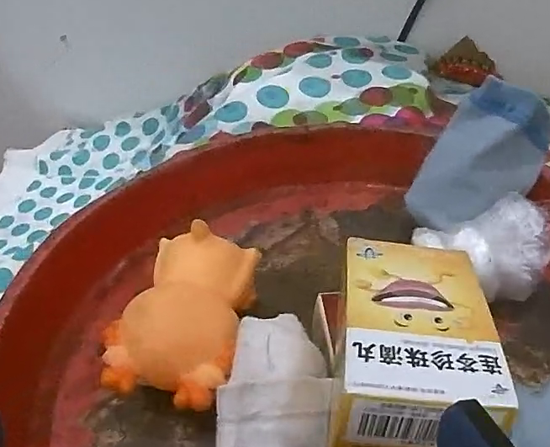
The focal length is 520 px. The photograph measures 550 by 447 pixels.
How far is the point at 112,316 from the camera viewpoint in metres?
0.25

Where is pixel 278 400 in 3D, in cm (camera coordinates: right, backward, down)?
(0.2, -16.0, 5.7)

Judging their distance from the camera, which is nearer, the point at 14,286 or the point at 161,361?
the point at 161,361

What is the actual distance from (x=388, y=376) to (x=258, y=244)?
0.17 metres

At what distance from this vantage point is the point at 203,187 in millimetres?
307

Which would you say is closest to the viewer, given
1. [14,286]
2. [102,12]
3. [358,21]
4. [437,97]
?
[14,286]

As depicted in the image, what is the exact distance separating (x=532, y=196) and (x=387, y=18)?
266 millimetres

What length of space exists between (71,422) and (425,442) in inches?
6.00

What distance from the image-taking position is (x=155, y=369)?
191mm

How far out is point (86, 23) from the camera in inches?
24.18

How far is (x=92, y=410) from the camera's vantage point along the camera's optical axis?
0.21 metres

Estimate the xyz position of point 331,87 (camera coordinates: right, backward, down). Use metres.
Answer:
(0.046, -0.400, -0.108)

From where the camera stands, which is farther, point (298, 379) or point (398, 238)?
point (398, 238)

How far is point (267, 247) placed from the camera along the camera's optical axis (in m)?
0.29

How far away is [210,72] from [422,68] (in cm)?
26.7

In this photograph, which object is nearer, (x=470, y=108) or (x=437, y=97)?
(x=470, y=108)

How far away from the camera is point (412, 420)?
0.13 meters

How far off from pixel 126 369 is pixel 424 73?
349mm

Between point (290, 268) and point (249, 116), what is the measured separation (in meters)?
0.15

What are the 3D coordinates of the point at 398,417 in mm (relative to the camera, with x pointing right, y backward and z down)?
(34, -129, 51)

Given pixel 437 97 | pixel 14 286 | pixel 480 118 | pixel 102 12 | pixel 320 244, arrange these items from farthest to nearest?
pixel 102 12 > pixel 437 97 > pixel 320 244 > pixel 480 118 > pixel 14 286

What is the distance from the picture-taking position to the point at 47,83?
2.340 feet

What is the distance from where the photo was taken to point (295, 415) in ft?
0.52
